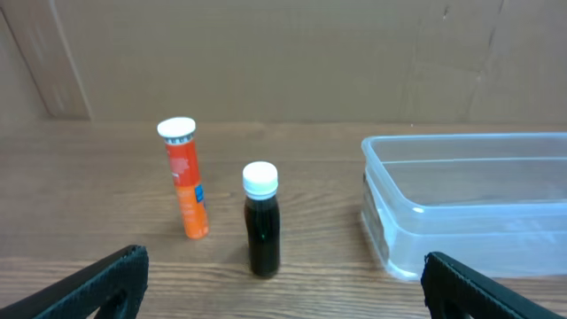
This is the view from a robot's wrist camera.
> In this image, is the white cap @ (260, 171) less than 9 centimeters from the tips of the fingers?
no
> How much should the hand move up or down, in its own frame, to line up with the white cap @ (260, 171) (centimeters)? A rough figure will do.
You'd move 4 centimeters down.
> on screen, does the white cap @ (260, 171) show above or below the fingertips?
In the camera image, the white cap @ (260, 171) is above the fingertips.
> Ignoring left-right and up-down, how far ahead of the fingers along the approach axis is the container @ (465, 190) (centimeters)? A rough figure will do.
Something like 25 centimeters.
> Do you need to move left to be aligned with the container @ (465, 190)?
no
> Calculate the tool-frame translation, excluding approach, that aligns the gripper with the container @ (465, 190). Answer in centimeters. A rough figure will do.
It's 24 centimeters right and 13 centimeters down.
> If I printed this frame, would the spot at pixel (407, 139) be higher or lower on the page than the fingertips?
The spot at pixel (407, 139) is higher in the frame.
